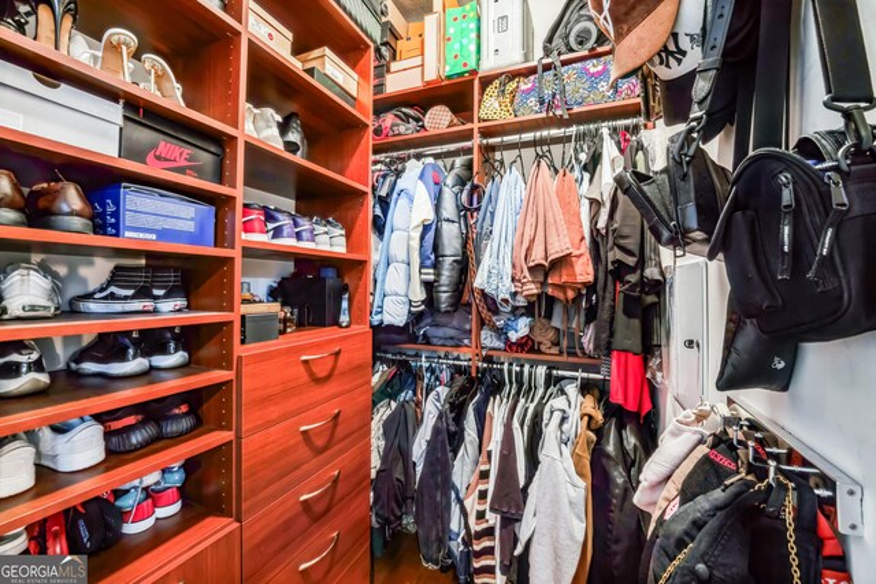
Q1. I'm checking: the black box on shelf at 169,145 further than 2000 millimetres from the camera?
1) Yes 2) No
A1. 2

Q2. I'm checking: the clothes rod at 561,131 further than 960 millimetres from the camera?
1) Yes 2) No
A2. 1

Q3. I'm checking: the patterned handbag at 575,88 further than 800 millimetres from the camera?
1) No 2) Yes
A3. 2

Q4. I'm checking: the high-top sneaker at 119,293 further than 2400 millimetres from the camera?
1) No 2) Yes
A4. 1

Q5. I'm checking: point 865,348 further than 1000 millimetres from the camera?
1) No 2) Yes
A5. 1

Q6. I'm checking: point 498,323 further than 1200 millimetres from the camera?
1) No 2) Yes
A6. 2

